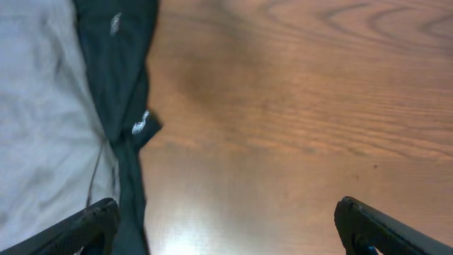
Name the object, the black garment located at (115, 21) or the grey cloth located at (55, 148), that is farther from the gripper's fingertips.
The black garment.
Should the white logo located at (139, 125) go left or right if it is to be horizontally centred in this photo?
Right.
Tell me whether the white logo located at (139, 125) needs to go down or up in the image to reach the black garment located at (115, 21).
Up.
